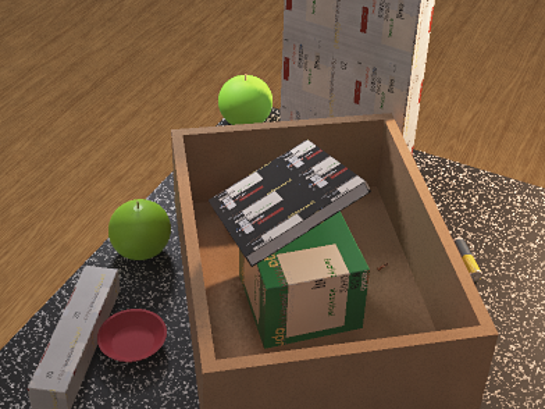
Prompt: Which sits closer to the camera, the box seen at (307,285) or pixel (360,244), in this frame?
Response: Of the two, the box seen at (307,285) and pixel (360,244), the one nearest the camera is the box seen at (307,285).

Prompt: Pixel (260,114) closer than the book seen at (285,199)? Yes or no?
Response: No.

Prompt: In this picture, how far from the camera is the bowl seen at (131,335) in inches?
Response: From where the picture was taken, the bowl seen at (131,335) is about 41.2 in away.

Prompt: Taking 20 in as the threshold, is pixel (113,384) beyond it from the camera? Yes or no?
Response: Yes.

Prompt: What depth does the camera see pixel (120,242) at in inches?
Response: The range from the camera to pixel (120,242) is 43.6 in.

